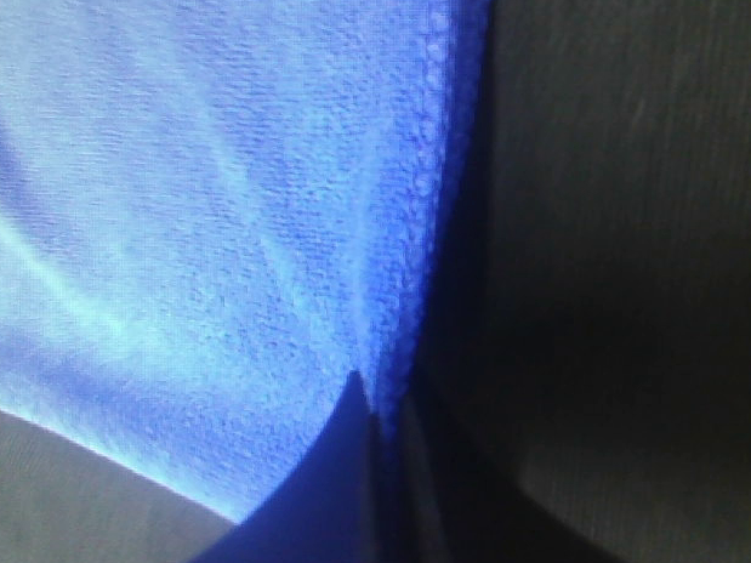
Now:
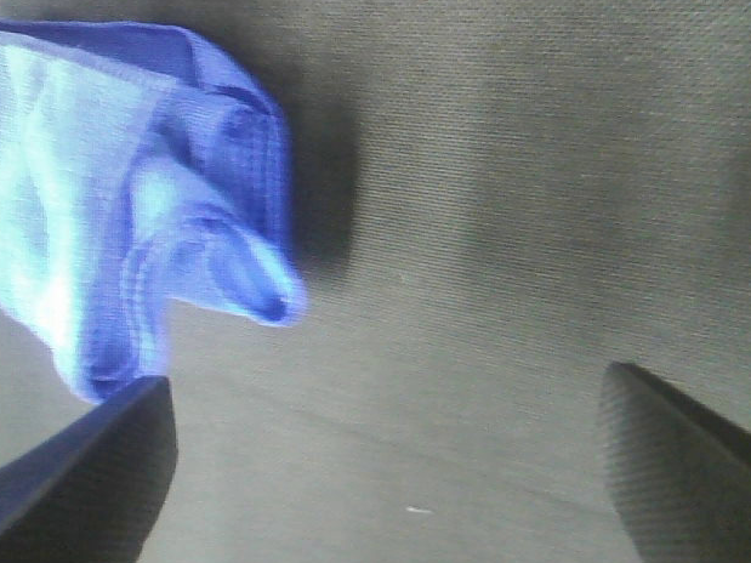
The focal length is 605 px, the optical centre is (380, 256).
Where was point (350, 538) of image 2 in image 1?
out of view
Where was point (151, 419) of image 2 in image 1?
on the gripper
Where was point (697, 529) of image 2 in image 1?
on the gripper
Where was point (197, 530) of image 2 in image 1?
out of view
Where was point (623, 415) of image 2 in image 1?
on the gripper
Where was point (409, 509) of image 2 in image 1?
out of view
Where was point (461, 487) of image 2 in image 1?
out of view
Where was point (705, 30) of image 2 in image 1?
out of view
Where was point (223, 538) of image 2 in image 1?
out of view
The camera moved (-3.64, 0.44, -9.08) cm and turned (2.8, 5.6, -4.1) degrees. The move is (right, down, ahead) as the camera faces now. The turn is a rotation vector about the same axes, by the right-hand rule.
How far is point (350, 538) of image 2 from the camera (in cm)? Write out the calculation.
In image 1: out of view, so can't triangulate
Estimated depth ≈ 25.3 cm
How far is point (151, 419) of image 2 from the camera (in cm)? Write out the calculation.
In image 1: it moves with the camera, so can't triangulate
Estimated depth ≈ 10.8 cm
